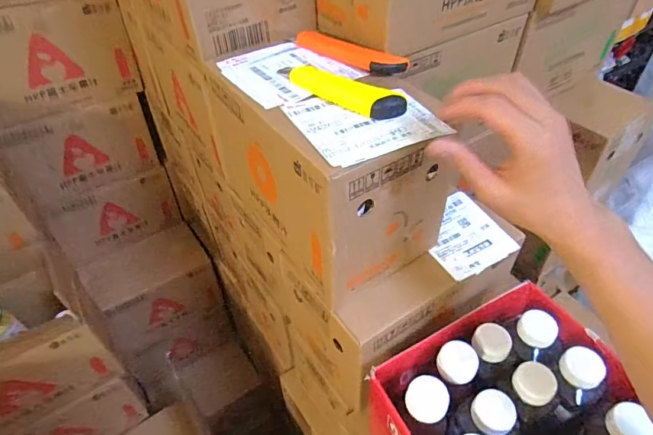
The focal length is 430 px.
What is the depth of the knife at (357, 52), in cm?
49.2
